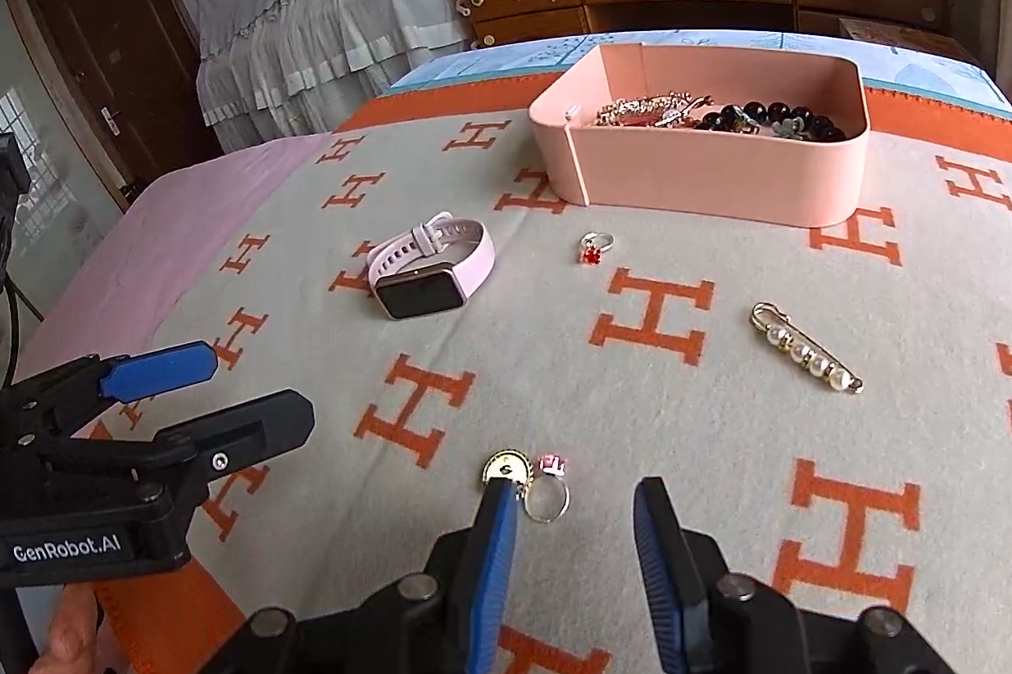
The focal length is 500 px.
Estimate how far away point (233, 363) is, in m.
0.258
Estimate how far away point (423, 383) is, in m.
0.209
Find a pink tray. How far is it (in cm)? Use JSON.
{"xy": [765, 179], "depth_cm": 20.4}
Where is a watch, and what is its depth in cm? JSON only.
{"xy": [410, 287], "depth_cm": 22.1}
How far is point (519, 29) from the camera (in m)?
1.092
